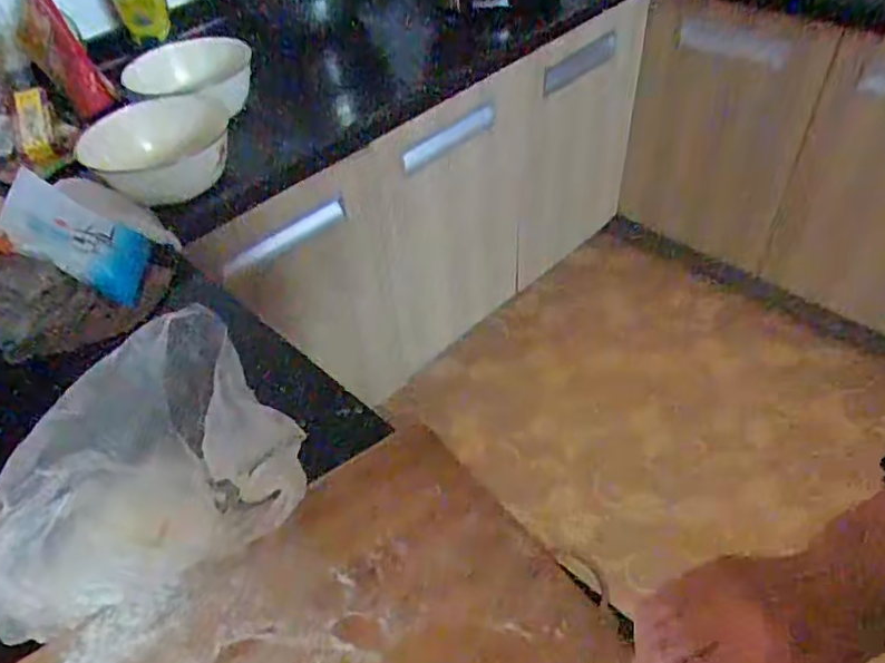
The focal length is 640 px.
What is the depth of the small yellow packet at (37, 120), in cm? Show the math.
Endpoints: (29, 87), (38, 162)
True size ≈ 11.6 cm
Apparent size = √((38 - 29)² + (162 - 87)²) = 76 px
Depth = focal length × true size / apparent size = 640 × 11.6 / 76 = 97.7 cm
